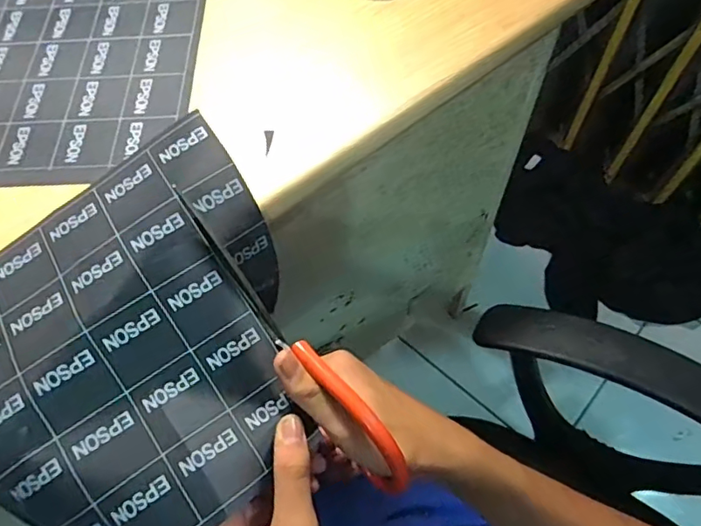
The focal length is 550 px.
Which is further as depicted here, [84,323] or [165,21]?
[165,21]

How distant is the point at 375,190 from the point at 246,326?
0.705 ft

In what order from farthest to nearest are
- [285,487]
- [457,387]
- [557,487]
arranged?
[457,387], [557,487], [285,487]

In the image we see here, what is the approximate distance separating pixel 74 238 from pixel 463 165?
0.386 m

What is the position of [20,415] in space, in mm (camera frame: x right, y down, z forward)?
(-175, 80, 291)

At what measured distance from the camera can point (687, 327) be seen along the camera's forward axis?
104.4 centimetres

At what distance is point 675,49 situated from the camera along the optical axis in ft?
2.854

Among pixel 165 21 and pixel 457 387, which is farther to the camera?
pixel 457 387

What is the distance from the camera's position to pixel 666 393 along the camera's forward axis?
43.3 cm

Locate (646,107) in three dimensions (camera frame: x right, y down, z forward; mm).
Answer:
(536, -281, 984)

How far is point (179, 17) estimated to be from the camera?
419 mm

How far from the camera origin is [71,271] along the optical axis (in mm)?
313

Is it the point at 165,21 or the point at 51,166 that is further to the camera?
the point at 165,21

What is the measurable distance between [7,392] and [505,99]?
0.445 metres

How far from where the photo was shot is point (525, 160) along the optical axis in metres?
1.124

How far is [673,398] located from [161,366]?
38.2cm

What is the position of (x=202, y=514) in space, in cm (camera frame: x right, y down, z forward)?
(-7.6, 12.9, 28.5)

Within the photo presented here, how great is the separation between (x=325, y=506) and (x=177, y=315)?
252mm

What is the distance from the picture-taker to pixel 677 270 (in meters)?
1.048

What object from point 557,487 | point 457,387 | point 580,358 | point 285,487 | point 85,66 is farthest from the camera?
point 457,387

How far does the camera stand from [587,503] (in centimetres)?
34.2

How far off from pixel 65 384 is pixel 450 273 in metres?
0.594

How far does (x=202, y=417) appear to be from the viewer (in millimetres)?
304
